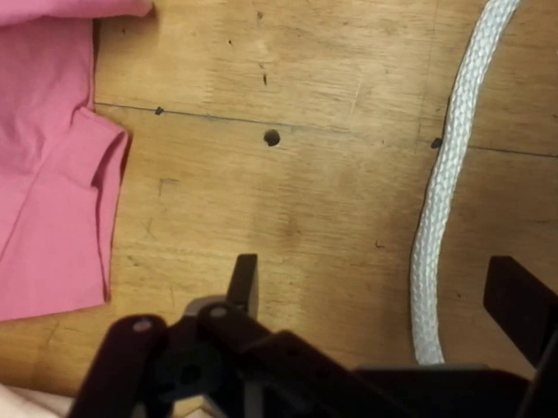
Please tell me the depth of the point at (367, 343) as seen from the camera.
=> about 23.3 cm
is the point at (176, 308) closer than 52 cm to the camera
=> yep
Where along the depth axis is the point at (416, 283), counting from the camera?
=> about 22.7 cm
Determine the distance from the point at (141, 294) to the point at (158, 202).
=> about 5.6 cm
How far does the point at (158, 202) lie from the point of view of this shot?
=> about 25.6 cm
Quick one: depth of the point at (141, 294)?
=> about 25.6 cm
